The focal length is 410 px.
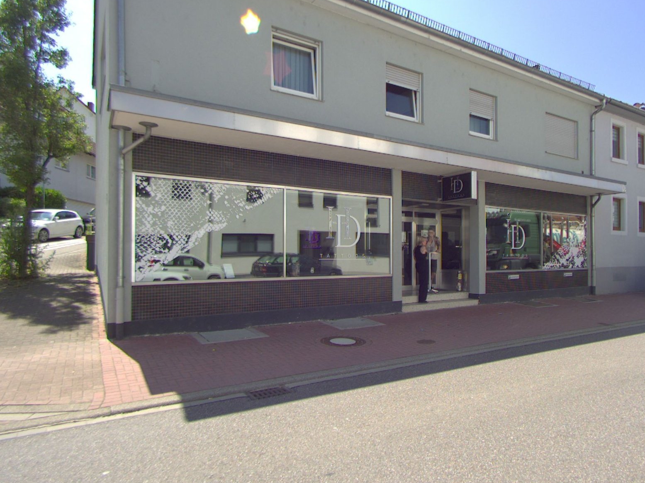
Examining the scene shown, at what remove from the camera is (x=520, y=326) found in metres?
8.21

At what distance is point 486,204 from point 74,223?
1988 centimetres

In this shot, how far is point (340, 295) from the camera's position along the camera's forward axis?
29.9 ft

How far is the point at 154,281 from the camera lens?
7.17 metres

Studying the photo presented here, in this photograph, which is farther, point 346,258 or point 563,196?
point 563,196

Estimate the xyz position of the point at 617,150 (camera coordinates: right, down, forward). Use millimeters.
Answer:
(11595, -3438, 15759)

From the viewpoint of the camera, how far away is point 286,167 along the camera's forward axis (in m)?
8.53

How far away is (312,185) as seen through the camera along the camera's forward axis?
348 inches

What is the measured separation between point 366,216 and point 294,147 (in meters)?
3.52

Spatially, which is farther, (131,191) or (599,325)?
(599,325)

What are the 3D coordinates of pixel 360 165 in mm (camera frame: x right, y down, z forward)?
(879, -1701, 9462)

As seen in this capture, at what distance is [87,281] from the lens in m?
10.4

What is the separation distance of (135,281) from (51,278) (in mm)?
4801

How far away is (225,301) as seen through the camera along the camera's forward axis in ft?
25.6

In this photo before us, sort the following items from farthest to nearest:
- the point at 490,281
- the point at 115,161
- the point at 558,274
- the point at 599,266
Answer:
1. the point at 599,266
2. the point at 558,274
3. the point at 490,281
4. the point at 115,161

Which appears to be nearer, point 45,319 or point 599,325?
point 45,319

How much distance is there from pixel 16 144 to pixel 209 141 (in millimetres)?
6524

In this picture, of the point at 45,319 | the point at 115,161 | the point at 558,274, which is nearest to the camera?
the point at 115,161

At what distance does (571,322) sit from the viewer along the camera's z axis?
8.82 m

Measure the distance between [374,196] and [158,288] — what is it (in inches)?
218

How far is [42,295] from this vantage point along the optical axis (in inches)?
346

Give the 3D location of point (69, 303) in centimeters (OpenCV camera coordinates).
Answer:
(-510, 119, 841)

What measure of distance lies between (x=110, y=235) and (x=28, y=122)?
6.02 meters
